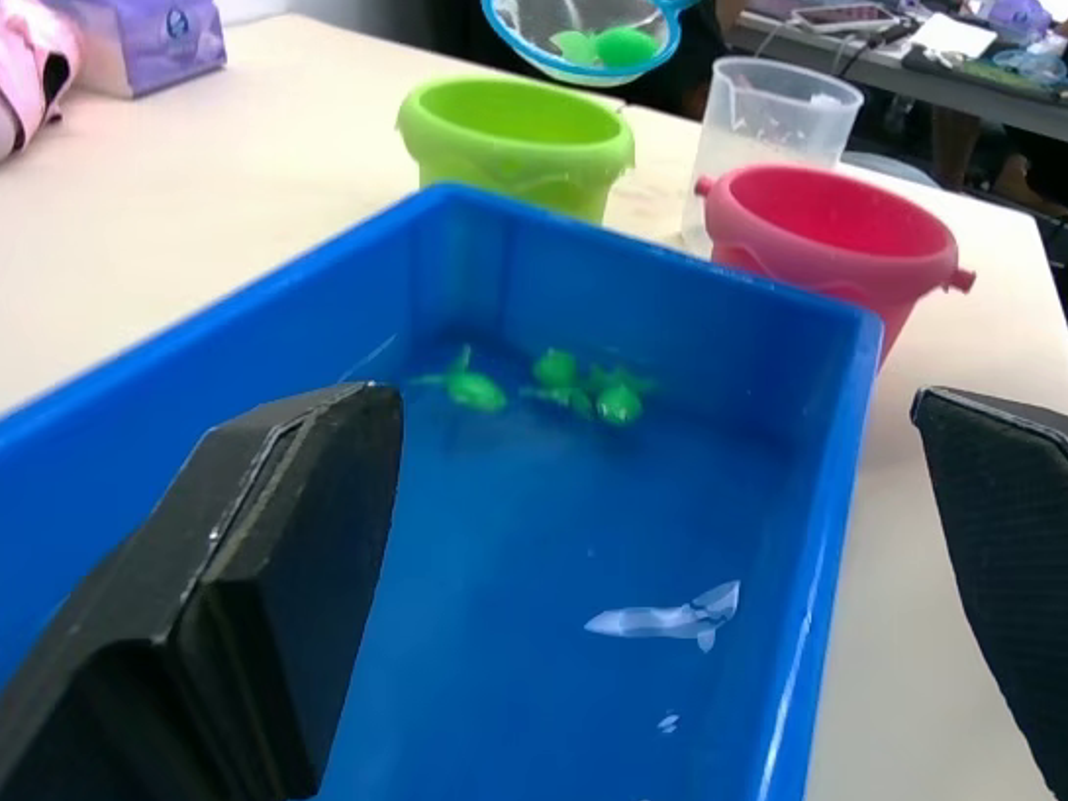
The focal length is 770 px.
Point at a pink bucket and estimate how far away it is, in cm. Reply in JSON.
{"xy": [847, 220], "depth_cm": 38.9}
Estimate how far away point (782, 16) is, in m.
1.206
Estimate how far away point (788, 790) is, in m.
0.128
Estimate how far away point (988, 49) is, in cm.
125.0
